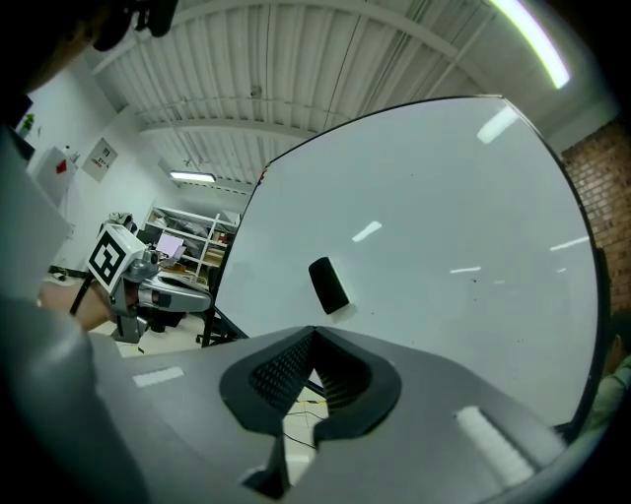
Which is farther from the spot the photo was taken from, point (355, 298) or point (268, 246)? point (268, 246)
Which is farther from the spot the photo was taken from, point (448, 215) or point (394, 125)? point (394, 125)
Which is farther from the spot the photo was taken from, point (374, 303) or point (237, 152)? point (237, 152)
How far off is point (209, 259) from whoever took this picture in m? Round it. 2.36 meters
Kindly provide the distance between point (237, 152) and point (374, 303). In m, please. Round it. 3.02 meters
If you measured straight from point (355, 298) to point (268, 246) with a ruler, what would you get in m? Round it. 0.35 meters
